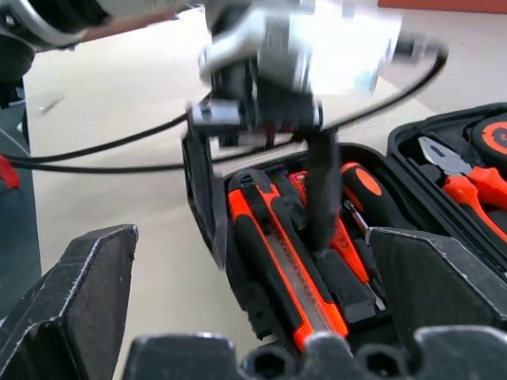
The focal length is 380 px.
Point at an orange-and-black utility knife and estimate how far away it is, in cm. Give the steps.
Pixel: (269, 241)
Edge pixels: (256, 272), (305, 247)
Span in pixels = √((305 − 256)² + (272 − 247)²) = 55 px
True span ≈ 3.6 cm
Distance from the camera = focal length × true span / span in pixels = 380 × 3.6 / 55 = 24.9 cm
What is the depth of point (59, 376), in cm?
6.1
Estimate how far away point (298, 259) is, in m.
0.230
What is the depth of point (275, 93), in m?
0.172
